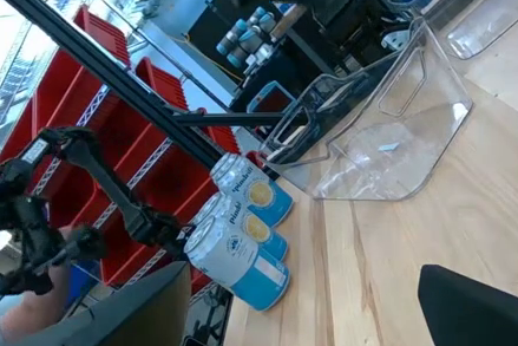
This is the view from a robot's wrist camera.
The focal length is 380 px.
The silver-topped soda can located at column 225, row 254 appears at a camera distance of 42.7 centimetres.
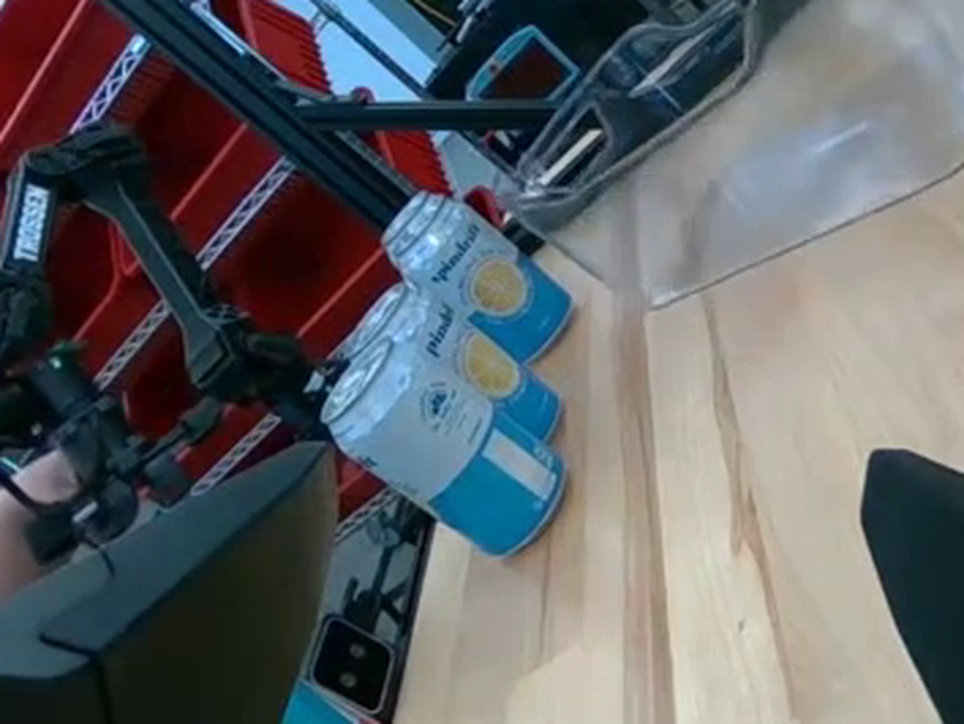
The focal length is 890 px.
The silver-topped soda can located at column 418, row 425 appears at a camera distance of 42.7 centimetres.
